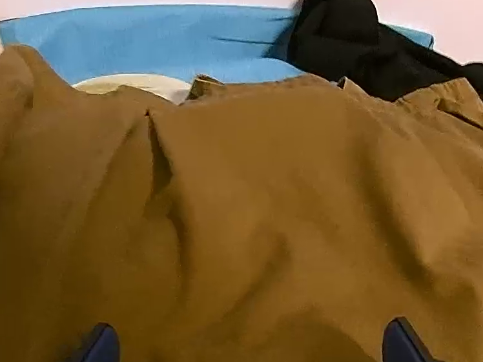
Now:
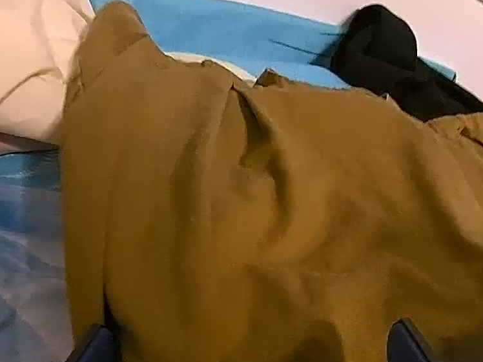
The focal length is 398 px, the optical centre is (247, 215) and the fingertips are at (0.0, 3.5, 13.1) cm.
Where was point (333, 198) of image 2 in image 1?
[257, 237]
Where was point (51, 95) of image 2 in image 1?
out of view
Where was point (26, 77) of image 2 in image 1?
out of view
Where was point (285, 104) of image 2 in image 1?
[200, 125]
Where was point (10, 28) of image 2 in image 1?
out of view
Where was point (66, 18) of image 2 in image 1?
out of view
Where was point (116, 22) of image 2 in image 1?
[4, 70]
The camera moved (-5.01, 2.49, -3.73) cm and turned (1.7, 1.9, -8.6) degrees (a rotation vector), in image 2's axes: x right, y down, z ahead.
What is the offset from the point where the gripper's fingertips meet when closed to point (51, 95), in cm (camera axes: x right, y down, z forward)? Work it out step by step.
In image 1: out of view, so can't triangulate
Estimated depth ≈ 18.6 cm
Right of the camera ≈ -10.4 cm
Down from the camera ≈ -6.4 cm
From the fingertips = (right, down, depth) − fingertips = (-10.4, -6.4, 18.6) − (0.0, 3.5, 13.1) = (-10.4, -9.9, 5.5) cm
Between the fingers? no
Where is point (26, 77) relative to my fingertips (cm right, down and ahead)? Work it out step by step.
In image 1: out of view, so can't triangulate
Estimated depth ≈ 17.7 cm
Right of the camera ≈ -11.7 cm
Down from the camera ≈ -7.3 cm
From the fingertips = (right, down, depth) − fingertips = (-11.7, -7.3, 17.7) − (0.0, 3.5, 13.1) = (-11.7, -10.8, 4.6) cm
Between the fingers? no
